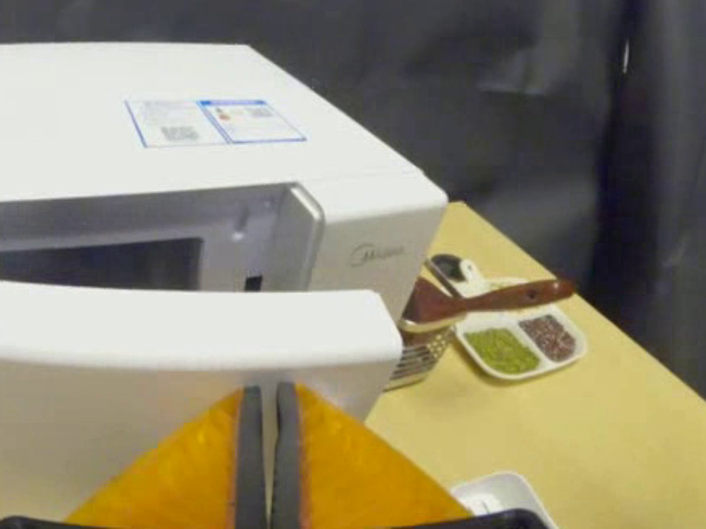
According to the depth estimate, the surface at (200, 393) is 5.5 inches from the camera.
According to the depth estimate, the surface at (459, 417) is 18.4 inches from the camera.
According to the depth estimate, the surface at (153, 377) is 5.1 inches from the camera.
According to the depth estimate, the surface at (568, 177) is 35.1 inches from the camera.
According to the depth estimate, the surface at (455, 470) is 16.3 inches from the camera.
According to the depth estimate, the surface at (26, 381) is 4.6 inches from the camera.
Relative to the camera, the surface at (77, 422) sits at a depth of 5.3 inches.
